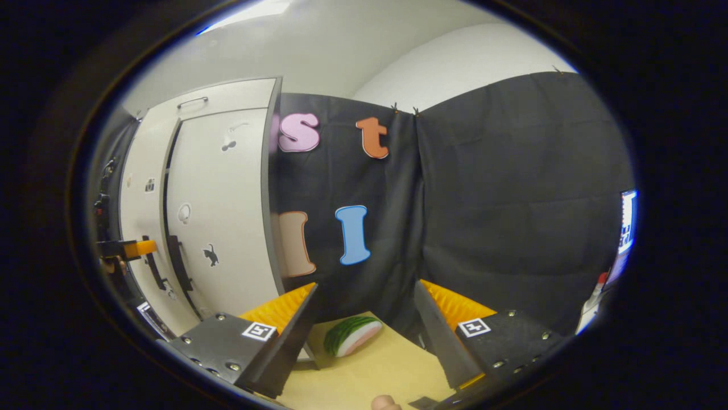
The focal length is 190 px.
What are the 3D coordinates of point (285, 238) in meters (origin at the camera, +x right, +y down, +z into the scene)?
(-0.335, 0.140, 0.706)

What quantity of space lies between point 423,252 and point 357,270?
39.7 cm

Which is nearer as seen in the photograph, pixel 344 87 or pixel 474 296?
pixel 474 296

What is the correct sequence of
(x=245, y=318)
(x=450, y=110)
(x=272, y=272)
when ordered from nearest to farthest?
(x=245, y=318)
(x=272, y=272)
(x=450, y=110)

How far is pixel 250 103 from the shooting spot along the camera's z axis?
328 mm

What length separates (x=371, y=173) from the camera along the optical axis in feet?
2.931

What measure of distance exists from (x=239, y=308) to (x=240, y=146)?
42.2 cm

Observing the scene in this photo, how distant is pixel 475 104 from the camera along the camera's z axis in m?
0.668

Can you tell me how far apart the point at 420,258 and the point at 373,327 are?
0.527 metres

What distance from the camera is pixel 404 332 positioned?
962 mm

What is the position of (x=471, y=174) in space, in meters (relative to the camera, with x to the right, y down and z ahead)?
(0.504, -0.185, 0.747)

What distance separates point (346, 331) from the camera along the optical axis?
0.547 metres

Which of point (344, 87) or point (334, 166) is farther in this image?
point (344, 87)

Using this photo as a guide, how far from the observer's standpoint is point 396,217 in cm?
92.3

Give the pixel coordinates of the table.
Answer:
(369, 370)

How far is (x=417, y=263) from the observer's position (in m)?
0.983

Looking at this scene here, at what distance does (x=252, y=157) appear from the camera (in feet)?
1.094

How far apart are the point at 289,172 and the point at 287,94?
1.663 feet

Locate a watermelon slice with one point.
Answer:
[351, 335]
